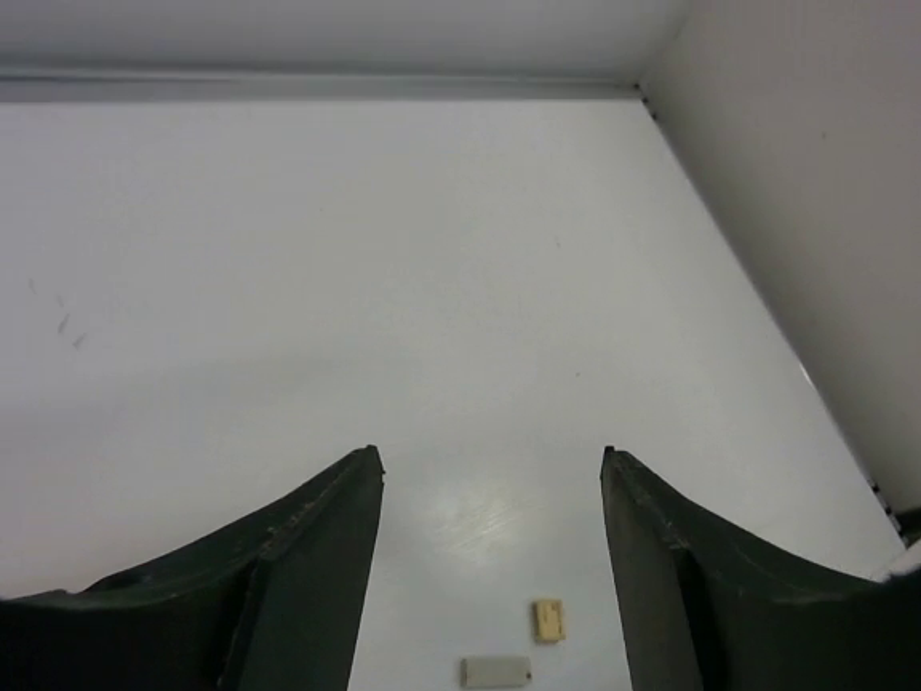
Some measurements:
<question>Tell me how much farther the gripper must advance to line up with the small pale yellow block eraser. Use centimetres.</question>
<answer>Approximately 10.4 cm.</answer>
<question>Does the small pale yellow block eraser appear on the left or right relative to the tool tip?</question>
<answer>Right, that's it.</answer>
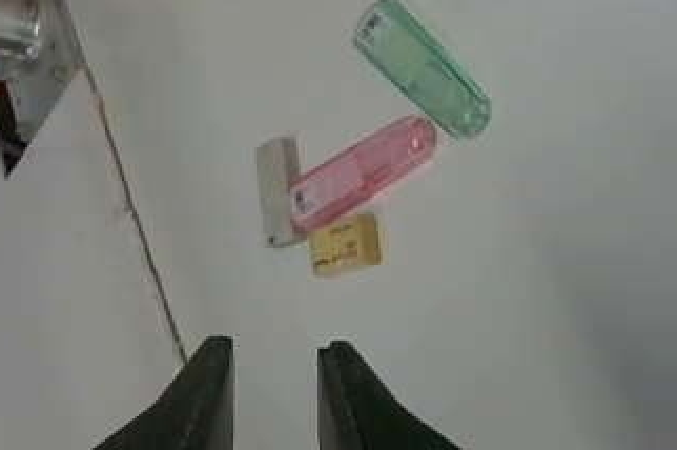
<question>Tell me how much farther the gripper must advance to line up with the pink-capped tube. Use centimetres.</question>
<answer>Approximately 19.4 cm.</answer>
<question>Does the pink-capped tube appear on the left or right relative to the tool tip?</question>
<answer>Right, that's it.</answer>
